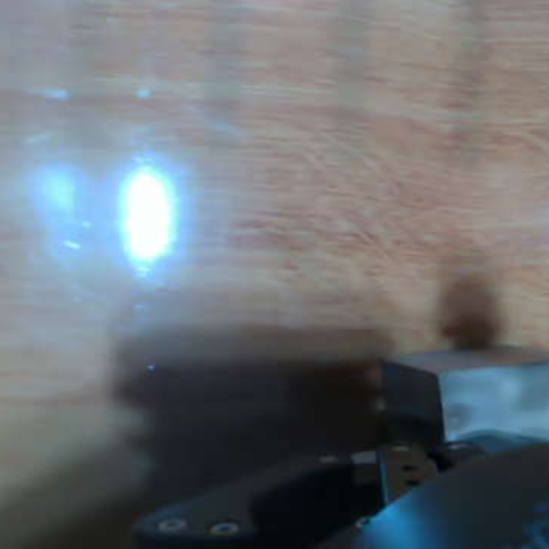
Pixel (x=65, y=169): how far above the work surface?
0.0 cm.
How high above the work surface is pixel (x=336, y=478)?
10.6 cm.
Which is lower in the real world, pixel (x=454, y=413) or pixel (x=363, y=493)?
Pixel (x=454, y=413).
